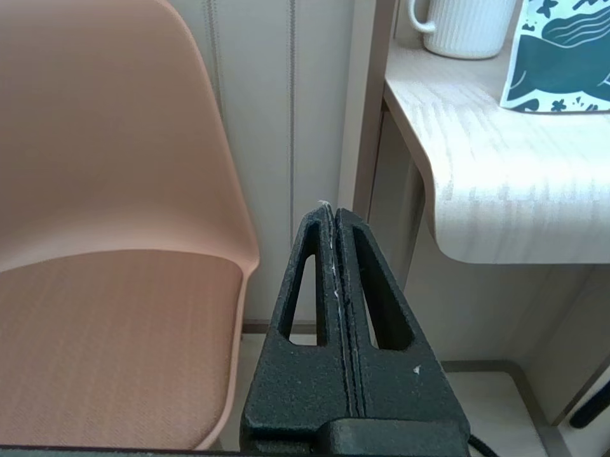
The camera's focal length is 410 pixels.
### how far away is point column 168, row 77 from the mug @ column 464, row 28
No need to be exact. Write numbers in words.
fourteen inches

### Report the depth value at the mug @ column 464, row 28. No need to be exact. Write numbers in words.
eighteen inches

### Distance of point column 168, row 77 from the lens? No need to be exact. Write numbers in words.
nineteen inches

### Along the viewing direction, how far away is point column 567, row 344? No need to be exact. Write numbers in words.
thirty-one inches

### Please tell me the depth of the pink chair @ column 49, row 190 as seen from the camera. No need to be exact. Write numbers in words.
twenty-two inches

